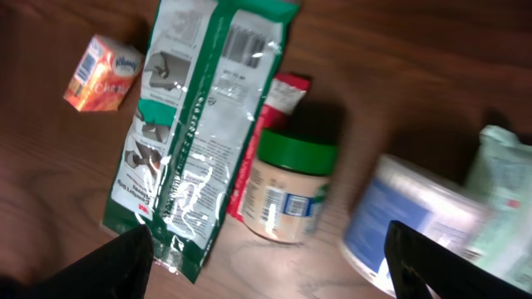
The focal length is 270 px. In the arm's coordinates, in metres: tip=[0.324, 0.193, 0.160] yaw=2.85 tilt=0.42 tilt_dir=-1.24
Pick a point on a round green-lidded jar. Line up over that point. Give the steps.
Round green-lidded jar: at (293, 167)
Spot straight below the gripper: (301, 183)
Error right in the image: about -0.007 m
Error up in the image: about 0.012 m
Image right, in the arm's axes = (cos(yaw), sin(yaw)) = (cos(2.85), sin(2.85)) = (-0.958, 0.287)
Image up, in the arm's axes = (-sin(yaw), cos(yaw)) = (-0.287, -0.958)
Move = error right * image right + error up * image up = -0.007 * (-0.958, 0.287) + 0.012 * (-0.287, -0.958) = (0.003, -0.014) m
Target = tip + move = (0.324, 0.193) + (0.003, -0.014) = (0.327, 0.179) m
Distance to move = sqrt(0.003^2 + (-0.014)^2) = 0.014 m
Already lined up (within 0.02 m)? 0.014 < 0.02, so yes
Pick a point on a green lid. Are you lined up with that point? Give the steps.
Green lid: at (305, 157)
Spot straight below the gripper: (301, 183)
Error right in the image: about 0.002 m
Error up in the image: about 0.019 m
Image right, in the arm's axes = (cos(yaw), sin(yaw)) = (cos(2.85), sin(2.85)) = (-0.958, 0.287)
Image up, in the arm's axes = (-sin(yaw), cos(yaw)) = (-0.287, -0.958)
Move = error right * image right + error up * image up = 0.002 * (-0.958, 0.287) + 0.019 * (-0.287, -0.958) = (-0.007, -0.018) m
Target = tip + move = (0.324, 0.193) + (-0.007, -0.018) = (0.317, 0.175) m
Distance to move = sqrt((-0.007)^2 + (-0.018)^2) = 0.019 m
Lined up (within 0.02 m)? 0.019 < 0.02, so yes
